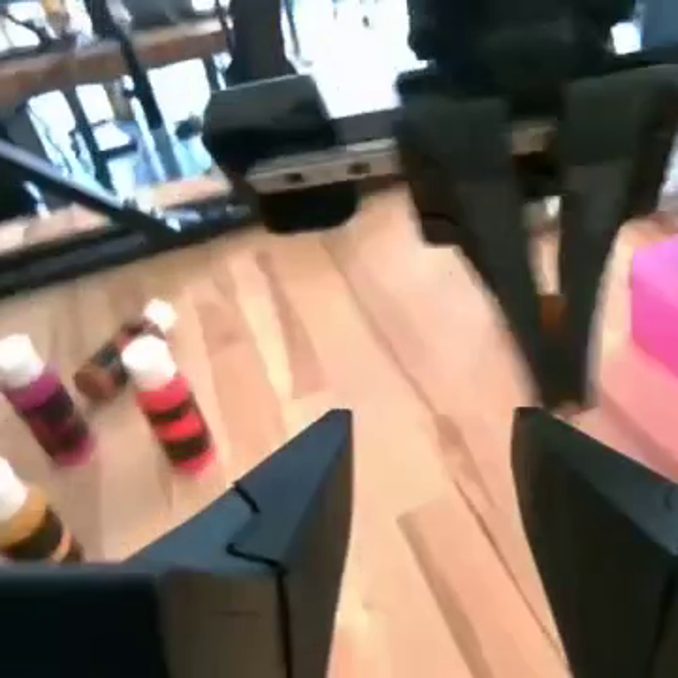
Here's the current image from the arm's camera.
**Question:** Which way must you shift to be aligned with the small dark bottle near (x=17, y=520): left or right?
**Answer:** left

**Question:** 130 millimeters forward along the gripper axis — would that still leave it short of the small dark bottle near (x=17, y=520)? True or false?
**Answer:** True.

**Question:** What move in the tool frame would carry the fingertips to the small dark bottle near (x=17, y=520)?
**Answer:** 205 millimeters left, 148 millimeters down, 167 millimeters forward.

